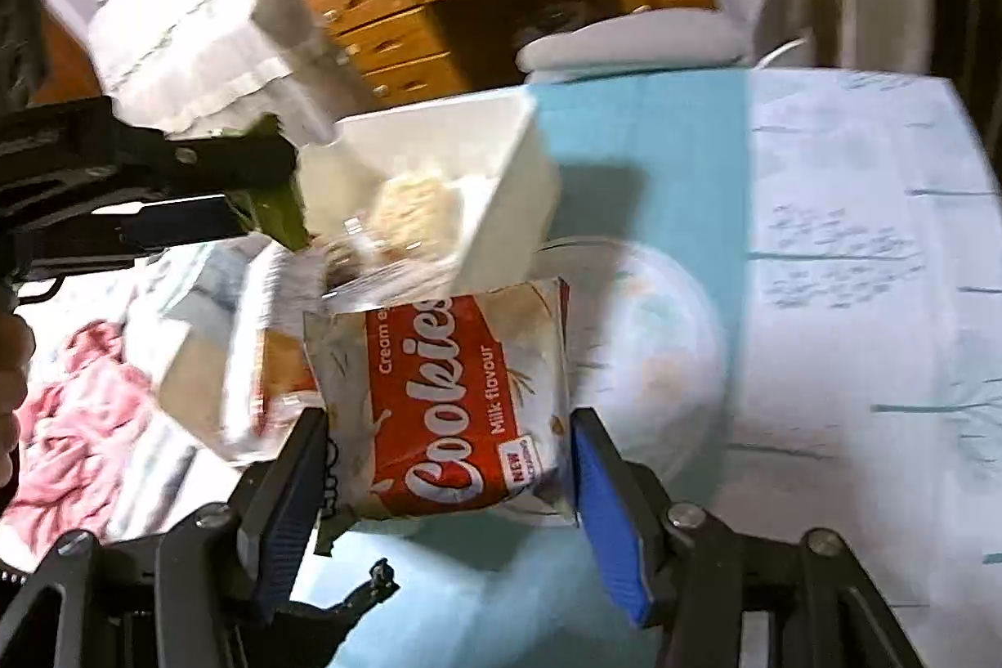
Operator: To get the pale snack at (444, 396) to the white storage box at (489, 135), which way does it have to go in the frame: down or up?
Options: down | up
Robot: up
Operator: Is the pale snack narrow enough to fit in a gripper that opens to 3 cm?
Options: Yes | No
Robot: No
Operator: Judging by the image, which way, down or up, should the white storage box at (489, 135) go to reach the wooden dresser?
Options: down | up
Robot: up
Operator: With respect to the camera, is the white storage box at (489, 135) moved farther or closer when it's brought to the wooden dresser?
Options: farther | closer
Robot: farther
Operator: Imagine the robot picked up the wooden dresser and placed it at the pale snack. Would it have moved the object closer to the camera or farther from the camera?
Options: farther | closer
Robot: closer
